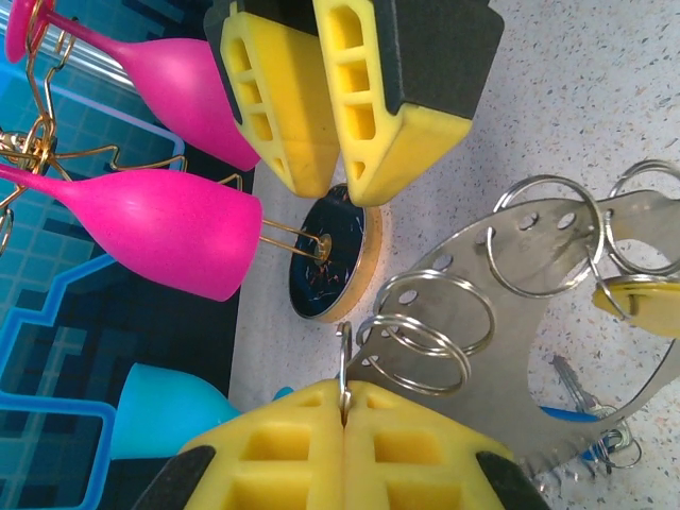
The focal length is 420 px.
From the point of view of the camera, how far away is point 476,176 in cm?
32.3

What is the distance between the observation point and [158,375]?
1.273ft

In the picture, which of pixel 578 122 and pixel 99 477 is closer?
pixel 578 122

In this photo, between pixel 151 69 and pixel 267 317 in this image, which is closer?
pixel 151 69

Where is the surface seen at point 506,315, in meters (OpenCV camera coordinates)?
(0.046, 0.017, 0.114)

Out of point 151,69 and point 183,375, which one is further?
point 183,375

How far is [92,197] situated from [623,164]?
30.8 centimetres

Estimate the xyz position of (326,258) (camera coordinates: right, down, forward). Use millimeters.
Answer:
(-14, 5, 442)

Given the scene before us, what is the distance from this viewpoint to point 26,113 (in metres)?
0.614

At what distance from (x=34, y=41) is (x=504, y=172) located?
0.320 metres

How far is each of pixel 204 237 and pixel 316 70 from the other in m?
0.151

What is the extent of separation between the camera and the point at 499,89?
328 millimetres

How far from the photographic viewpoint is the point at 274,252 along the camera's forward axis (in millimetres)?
624

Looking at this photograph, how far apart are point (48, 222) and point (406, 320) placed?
2.091 feet

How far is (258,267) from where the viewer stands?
66.3cm

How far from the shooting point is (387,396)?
8.2 cm

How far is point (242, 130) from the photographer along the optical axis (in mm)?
152
